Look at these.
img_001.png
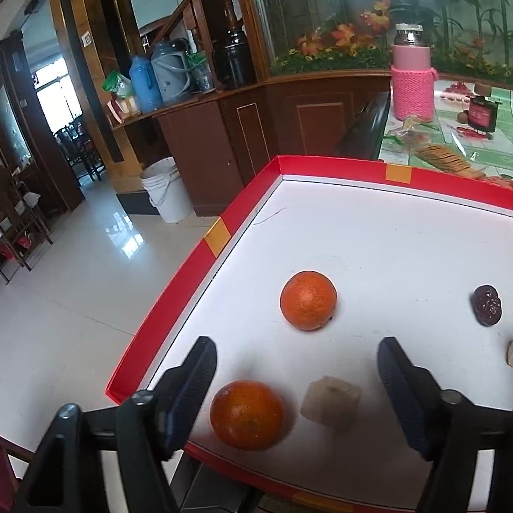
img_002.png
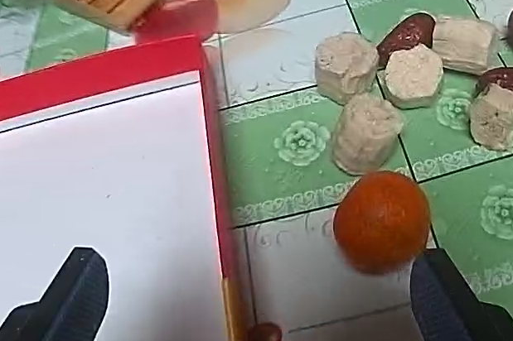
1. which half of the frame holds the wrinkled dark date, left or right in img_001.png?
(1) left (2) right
2
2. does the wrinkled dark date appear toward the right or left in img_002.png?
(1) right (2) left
1
